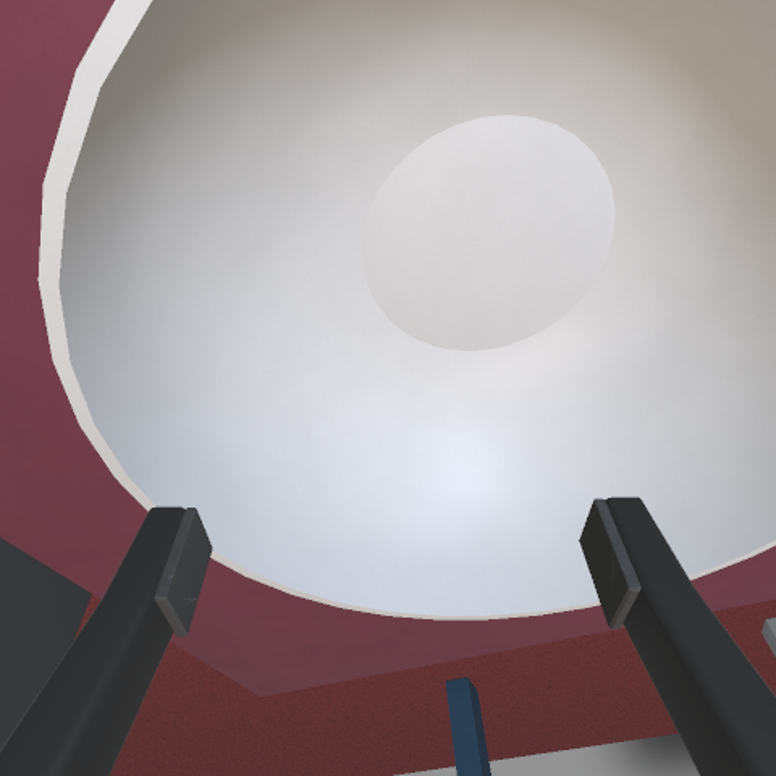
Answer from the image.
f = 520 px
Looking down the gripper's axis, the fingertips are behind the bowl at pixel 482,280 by 8.6 cm.
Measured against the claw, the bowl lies right.
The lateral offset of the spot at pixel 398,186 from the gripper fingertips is 0.2 cm right.
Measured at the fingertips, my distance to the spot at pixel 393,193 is 9.4 cm.
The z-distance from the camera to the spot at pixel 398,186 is 14.9 cm.
